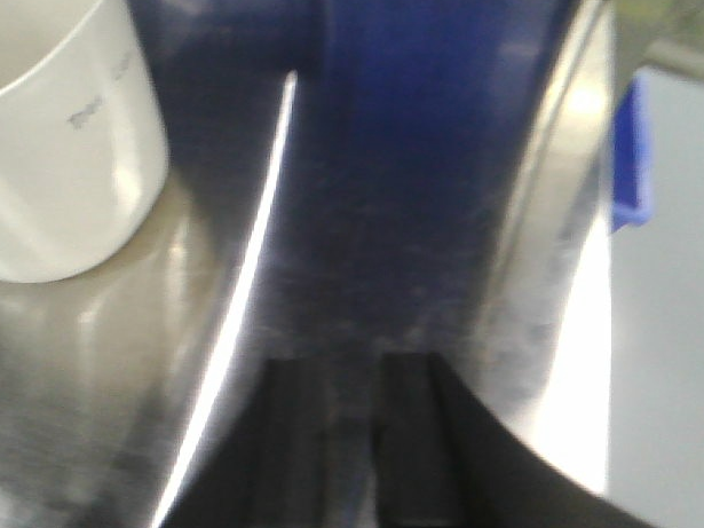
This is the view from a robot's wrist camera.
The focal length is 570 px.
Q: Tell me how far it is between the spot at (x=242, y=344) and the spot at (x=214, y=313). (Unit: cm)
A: 2.2
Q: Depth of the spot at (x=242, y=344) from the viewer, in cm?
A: 27.1
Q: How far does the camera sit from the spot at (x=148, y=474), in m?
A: 0.240
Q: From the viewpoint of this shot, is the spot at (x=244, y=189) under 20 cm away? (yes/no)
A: no
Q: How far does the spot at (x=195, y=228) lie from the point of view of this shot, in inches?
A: 11.9
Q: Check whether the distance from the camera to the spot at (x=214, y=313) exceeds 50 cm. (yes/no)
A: no
